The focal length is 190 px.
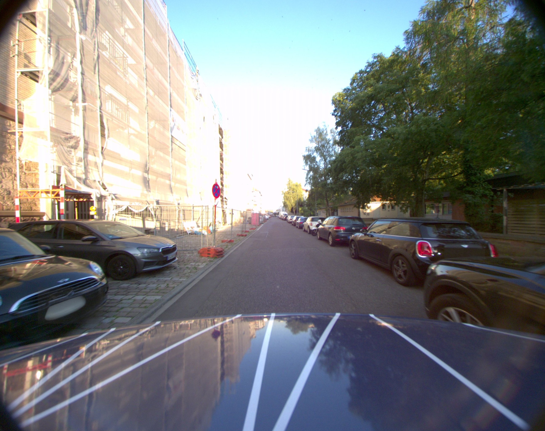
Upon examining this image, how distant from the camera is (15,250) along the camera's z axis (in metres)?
3.04

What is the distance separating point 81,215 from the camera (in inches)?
403

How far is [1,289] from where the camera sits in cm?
220

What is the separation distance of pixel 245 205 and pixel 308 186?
19.5 m

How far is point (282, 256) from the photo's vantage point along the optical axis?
25.4ft

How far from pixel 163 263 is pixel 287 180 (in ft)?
250

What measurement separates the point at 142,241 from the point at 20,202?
16.6 feet

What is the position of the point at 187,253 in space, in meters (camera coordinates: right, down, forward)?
(-3.45, 1.45, 7.70)

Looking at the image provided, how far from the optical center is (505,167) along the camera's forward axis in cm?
792

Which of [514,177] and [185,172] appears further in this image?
[185,172]

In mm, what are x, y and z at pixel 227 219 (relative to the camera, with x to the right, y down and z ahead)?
(-6759, 239, 28293)

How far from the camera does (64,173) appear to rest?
8.08 metres

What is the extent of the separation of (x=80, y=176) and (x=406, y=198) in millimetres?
16555

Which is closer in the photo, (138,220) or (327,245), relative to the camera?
(327,245)

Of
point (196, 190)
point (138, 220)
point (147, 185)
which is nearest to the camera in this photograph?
point (147, 185)

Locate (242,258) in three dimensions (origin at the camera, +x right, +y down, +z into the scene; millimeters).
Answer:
(-1253, 1627, 7697)

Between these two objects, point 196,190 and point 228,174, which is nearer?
point 196,190

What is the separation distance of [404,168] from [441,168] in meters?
11.9

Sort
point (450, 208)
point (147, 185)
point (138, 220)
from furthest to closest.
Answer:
1. point (450, 208)
2. point (138, 220)
3. point (147, 185)

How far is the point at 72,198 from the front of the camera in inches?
292

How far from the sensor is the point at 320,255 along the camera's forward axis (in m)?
7.73

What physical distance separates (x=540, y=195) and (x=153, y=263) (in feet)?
73.7

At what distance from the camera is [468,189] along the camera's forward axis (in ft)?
35.5
